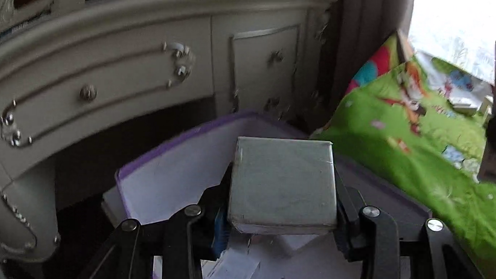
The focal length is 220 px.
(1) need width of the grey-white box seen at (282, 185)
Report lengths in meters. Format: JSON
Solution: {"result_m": 0.043}
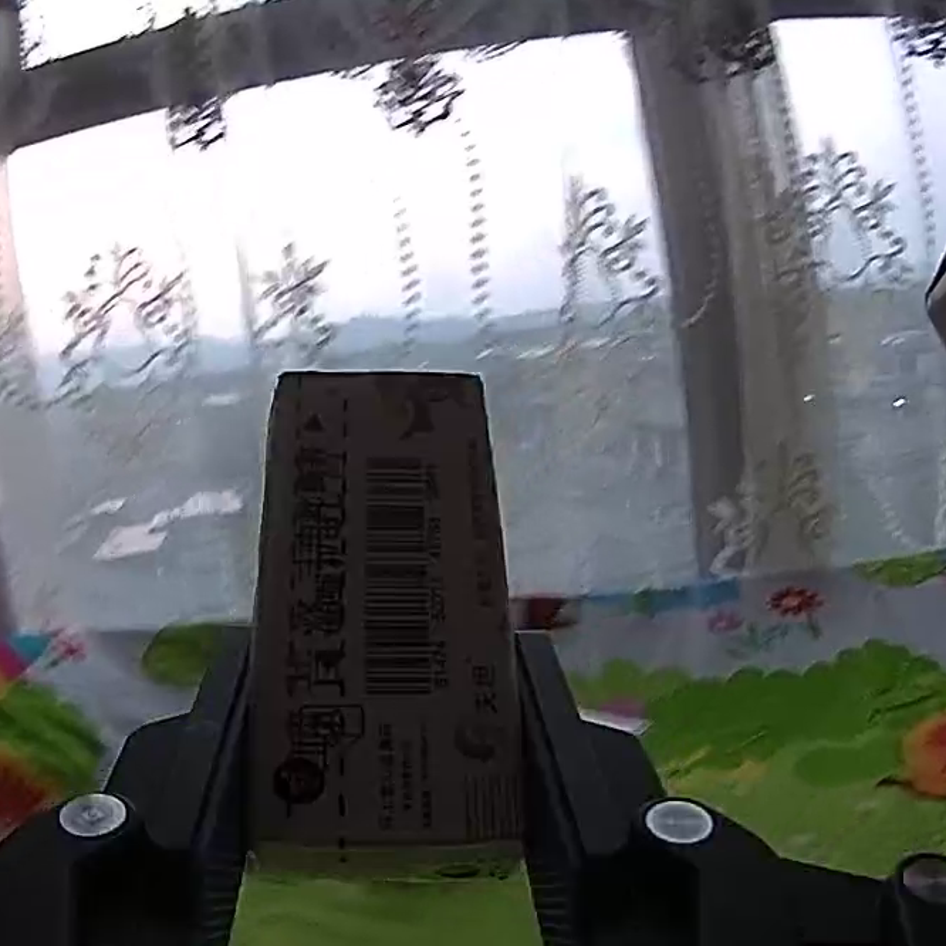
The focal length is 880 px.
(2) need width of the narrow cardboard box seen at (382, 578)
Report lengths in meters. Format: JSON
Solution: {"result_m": 0.033}
